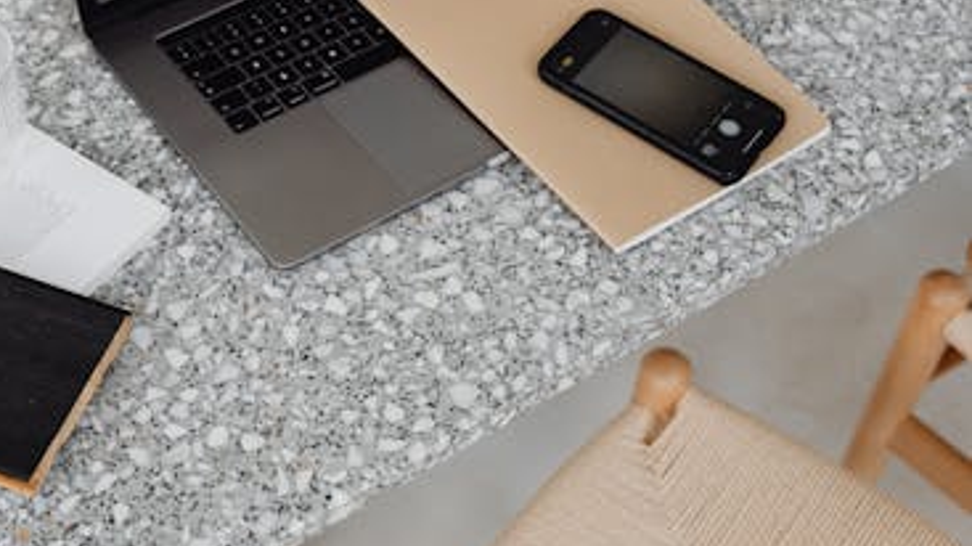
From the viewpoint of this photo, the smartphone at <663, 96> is 124 cm away.
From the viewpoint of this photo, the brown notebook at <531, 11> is 129 cm away.
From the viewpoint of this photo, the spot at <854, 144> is 124 cm away.
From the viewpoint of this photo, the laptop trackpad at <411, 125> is 125 cm away.
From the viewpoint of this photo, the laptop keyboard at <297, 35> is 130 cm away.
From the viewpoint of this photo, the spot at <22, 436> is 113 cm away.
